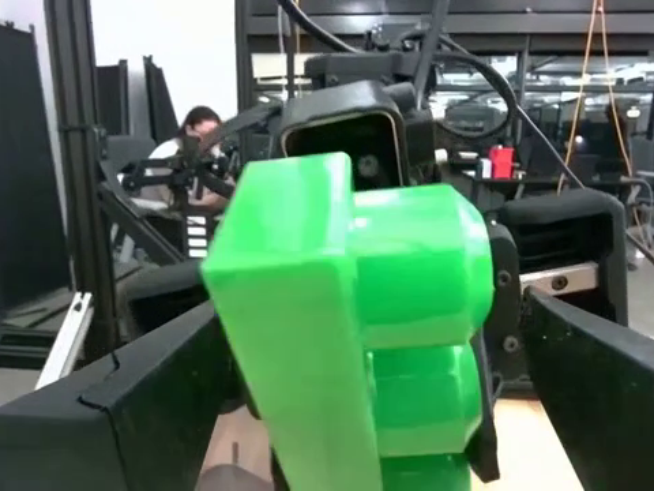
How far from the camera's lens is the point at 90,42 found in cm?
48.6

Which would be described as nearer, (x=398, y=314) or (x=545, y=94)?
(x=398, y=314)

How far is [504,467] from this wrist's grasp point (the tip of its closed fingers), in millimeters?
367

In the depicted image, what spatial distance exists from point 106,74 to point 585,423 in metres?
4.337

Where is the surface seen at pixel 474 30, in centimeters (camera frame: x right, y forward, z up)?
(129.2, 378.1, 187.5)

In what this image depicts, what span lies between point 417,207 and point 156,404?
52 millimetres

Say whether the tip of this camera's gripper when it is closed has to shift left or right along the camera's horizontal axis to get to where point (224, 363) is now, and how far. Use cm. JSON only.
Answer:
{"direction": "left", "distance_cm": 3.7}

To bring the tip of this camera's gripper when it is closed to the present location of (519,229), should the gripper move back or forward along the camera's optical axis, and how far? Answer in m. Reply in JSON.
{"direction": "forward", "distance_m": 0.054}

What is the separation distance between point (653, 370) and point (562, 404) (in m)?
0.026

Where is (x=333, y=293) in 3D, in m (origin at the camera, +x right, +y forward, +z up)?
(0.001, 0.064, -0.007)

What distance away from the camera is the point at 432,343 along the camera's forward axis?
2.82 inches

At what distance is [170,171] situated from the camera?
5.640ft

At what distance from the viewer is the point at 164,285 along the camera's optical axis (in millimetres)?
173

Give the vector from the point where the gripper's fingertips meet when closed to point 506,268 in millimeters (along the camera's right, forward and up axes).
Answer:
(46, 39, 10)

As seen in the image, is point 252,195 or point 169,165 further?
point 169,165

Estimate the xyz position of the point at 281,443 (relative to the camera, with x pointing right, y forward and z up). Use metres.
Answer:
(-0.008, 0.081, -0.036)

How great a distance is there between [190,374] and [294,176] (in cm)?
4.1

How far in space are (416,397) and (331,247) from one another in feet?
0.124

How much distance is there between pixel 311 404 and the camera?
0.076 meters

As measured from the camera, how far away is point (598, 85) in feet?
12.409

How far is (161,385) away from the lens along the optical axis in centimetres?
7.2

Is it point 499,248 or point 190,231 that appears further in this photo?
point 190,231

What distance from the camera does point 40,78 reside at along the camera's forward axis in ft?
9.728

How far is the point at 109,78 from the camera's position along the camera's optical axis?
3730 mm

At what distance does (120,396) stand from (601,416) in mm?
78

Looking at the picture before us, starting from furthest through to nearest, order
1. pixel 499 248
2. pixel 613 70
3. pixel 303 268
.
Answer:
pixel 613 70, pixel 499 248, pixel 303 268

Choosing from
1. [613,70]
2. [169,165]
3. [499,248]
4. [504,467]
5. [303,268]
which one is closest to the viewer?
[303,268]
